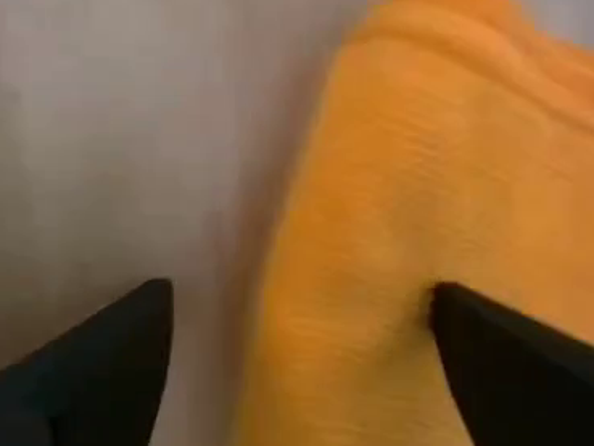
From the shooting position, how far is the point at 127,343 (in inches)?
2.92

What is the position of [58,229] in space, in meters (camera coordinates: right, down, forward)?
(-0.045, 0.001, 0.095)

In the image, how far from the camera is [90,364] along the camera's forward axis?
0.214 feet

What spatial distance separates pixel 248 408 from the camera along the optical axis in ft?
0.354

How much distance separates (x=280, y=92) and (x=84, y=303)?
0.193 feet

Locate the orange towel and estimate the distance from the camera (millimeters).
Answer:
[472, 218], 114 millimeters

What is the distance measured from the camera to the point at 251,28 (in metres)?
0.107

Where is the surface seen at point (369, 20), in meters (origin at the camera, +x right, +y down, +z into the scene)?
(0.015, -0.042, 0.109)

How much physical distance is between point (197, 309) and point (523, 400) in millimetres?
62

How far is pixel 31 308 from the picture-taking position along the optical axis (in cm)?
9.4

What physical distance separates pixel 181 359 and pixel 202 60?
0.201 ft

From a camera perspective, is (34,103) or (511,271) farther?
(511,271)

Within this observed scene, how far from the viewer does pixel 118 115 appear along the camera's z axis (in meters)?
0.097

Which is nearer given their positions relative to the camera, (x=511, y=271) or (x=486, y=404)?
(x=486, y=404)

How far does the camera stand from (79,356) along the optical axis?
6.7cm

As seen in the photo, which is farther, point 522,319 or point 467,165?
point 467,165

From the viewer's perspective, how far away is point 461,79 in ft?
0.358

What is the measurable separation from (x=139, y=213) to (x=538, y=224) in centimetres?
8.9
